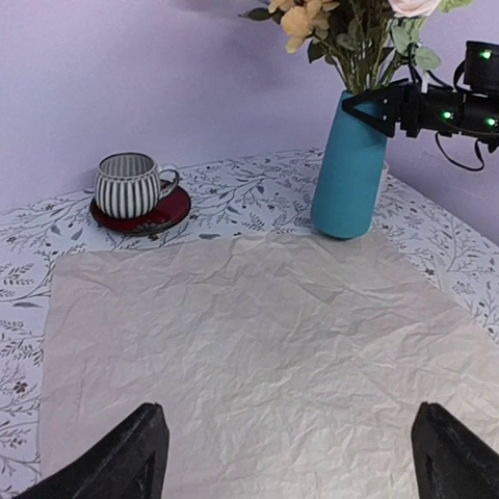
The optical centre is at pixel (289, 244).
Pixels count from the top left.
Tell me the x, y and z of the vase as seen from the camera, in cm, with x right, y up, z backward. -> 8.6, 10.1, -47.9
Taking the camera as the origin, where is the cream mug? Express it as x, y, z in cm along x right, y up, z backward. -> -21.4, 7.1, -43.9
